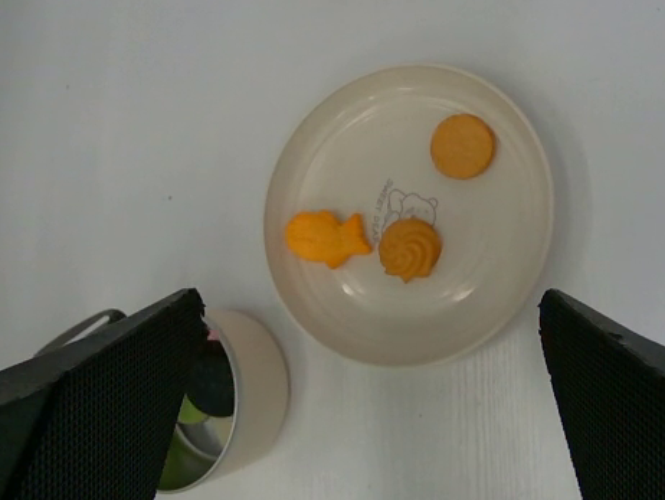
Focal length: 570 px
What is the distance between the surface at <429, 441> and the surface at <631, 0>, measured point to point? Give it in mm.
about 302 mm
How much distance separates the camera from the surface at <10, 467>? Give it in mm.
about 78 mm
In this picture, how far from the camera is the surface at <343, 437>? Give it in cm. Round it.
about 38 cm
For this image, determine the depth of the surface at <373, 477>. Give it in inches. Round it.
about 15 in
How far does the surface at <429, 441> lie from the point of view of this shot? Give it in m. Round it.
about 0.36 m
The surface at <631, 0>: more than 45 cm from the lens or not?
no
